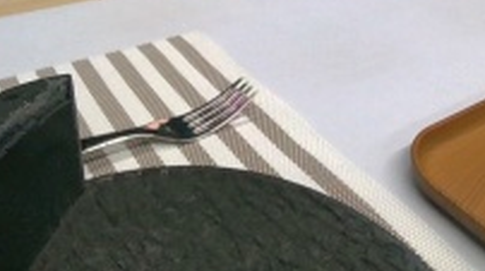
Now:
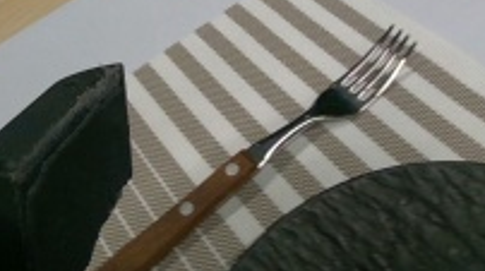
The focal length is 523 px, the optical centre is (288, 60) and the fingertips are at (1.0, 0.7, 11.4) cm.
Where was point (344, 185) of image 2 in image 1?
[134, 171]
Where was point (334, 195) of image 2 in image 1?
[122, 176]
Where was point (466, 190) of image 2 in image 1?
[235, 184]
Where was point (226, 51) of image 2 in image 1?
[91, 79]
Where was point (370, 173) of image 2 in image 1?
[162, 167]
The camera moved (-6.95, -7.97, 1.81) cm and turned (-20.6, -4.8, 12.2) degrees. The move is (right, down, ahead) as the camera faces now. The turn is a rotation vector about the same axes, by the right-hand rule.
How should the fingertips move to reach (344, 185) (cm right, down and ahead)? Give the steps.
Same point in image 1: (134, 171)
Lens distortion: small
Without the rotation = (134, 171) rotated by (20.6, 4.8, -12.2) degrees = (189, 6)
Parallax in y = 6 − 185 = -179 px
Pixels from centre = 6 − 60 = -54 px
Depth = (focal length × move down − pixels from centre × move ahead) ÷ parallax = (523 × (-7.97) − (-54) × 1.81) ÷ (-179) = (-4168.31 − (-97.74)) ÷ (-179) = -4070.57 ÷ (-179) = 22.7 cm
Right of the camera = (x − centre x) × depth ÷ focal length = (344 − 288) × 22.7 ÷ 523 = 2.4 cm
Down from the camera = (y − centre y) × depth ÷ focal length = (185 − 60) × 22.7 ÷ 523 = 5.4 cm
Offset = (right, down, depth) − fingertips = (2.4, 5.4, 22.7) − (1.0, 0.7, 11.4) = (1.4, 4.7, 11.3) cm
Between the fingers? no
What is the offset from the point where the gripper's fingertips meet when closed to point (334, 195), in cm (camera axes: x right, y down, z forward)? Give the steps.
Same point in image 1: (122, 176)
Lens distortion: small
Without the rotation = (122, 176) rotated by (20.6, 4.8, -12.2) degrees = (180, 13)
Parallax in y = 13 − 195 = -182 px
Pixels from centre = 13 − 60 = -47 px
Depth = (focal length × move down − pixels from centre × move ahead) ÷ parallax = (523 × (-7.97) − (-47) × 1.81) ÷ (-182) = (-4168.31 − (-85.07)) ÷ (-182) = -4083.24 ÷ (-182) = 22.4 cm
Right of the camera = (x − centre x) × depth ÷ focal length = (334 − 288) × 22.4 ÷ 523 = 2.0 cm
Down from the camera = (y − centre y) × depth ÷ focal length = (195 − 60) × 22.4 ÷ 523 = 5.8 cm
Offset = (right, down, depth) − fingertips = (2.0, 5.8, 22.4) − (1.0, 0.7, 11.4) = (1.0, 5.1, 11.0) cm
Between the fingers? no
